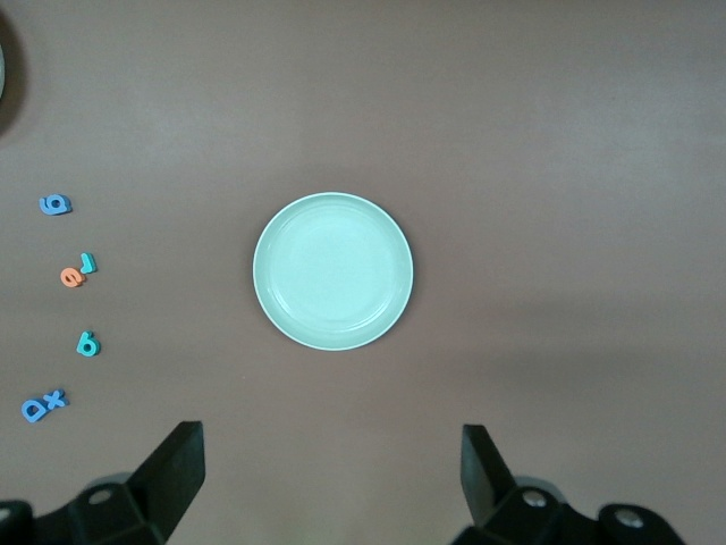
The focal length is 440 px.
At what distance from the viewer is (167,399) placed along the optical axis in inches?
23.83

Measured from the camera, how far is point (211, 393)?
603 millimetres

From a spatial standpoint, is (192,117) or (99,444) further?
(99,444)

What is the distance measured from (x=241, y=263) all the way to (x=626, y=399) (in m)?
0.549

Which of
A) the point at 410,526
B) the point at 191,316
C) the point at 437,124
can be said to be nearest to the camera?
the point at 437,124

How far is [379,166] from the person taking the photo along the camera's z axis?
546mm

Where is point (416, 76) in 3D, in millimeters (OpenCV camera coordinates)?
(61, -238, 526)

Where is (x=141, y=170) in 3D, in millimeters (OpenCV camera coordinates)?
(-284, -131, 551)

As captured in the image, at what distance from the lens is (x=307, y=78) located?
20.83 inches

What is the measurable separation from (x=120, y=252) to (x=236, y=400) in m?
0.249

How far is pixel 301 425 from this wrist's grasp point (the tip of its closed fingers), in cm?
47.5

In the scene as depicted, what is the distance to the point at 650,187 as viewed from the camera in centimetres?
54.4

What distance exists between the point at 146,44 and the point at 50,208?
0.238 metres

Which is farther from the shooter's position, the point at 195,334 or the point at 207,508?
the point at 207,508

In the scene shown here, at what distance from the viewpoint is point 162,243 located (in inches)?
22.33

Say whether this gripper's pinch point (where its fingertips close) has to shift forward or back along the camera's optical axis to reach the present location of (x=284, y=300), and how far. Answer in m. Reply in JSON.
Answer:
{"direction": "forward", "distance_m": 0.404}

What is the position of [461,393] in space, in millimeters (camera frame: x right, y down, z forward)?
(129, 162, 595)

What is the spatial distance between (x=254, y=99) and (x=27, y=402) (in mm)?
520

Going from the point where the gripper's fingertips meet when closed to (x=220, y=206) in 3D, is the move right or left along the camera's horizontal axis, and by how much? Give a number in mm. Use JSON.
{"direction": "left", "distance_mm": 174}

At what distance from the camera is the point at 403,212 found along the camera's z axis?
55.5cm

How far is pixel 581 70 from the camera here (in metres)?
0.522

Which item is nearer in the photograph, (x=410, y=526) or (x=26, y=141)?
(x=26, y=141)

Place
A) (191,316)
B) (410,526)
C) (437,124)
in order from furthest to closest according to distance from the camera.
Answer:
1. (410,526)
2. (191,316)
3. (437,124)

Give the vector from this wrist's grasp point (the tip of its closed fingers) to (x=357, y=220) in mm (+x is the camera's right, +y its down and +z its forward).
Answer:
(1, -127, 387)

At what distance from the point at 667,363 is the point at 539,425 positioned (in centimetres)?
18.8

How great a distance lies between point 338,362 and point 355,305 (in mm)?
84

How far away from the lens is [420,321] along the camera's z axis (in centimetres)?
57.9
